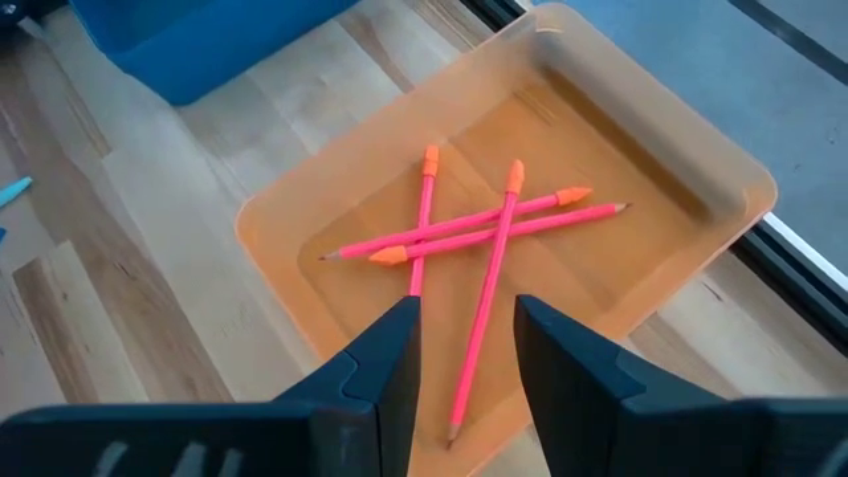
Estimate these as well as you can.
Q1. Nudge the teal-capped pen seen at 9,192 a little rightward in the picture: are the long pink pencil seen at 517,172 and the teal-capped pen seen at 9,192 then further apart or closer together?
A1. closer together

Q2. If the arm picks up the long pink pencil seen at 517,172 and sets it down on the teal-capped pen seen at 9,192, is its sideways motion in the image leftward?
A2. yes

